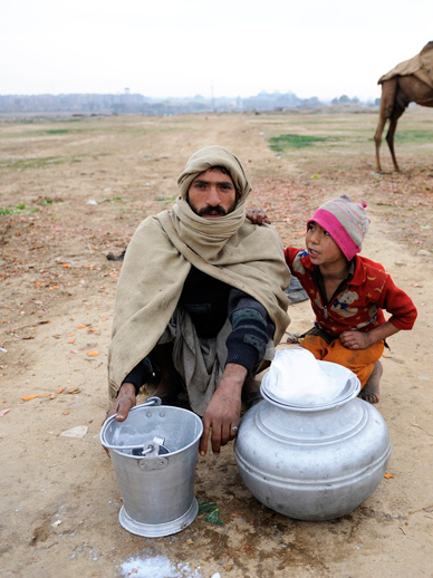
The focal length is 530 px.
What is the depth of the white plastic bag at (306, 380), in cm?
222.1
